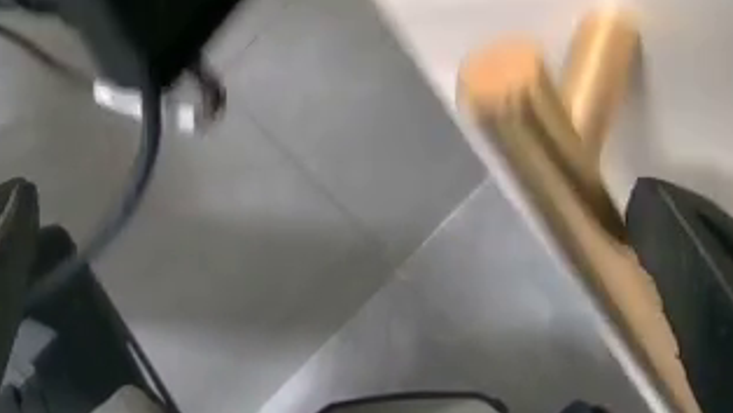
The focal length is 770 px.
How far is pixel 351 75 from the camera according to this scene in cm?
77.1

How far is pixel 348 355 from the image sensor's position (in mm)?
950

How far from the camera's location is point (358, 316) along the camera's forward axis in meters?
0.970

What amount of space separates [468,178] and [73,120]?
1.566 ft

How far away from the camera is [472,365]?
854 millimetres

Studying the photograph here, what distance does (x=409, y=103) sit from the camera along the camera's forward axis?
82.9 centimetres

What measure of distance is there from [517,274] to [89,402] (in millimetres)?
535

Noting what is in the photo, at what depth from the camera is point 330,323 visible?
0.963m

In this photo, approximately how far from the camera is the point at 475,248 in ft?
3.008

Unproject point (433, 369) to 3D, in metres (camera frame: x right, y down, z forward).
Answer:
(0.074, 0.187, 0.879)

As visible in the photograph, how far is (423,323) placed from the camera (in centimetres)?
91.4

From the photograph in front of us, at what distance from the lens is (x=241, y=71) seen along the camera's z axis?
0.709 meters

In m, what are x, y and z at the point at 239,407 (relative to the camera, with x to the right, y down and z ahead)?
(-0.165, 0.260, 0.967)

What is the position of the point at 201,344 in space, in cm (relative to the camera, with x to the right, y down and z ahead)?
(-19.4, 16.2, 87.4)

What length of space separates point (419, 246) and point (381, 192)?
112 millimetres
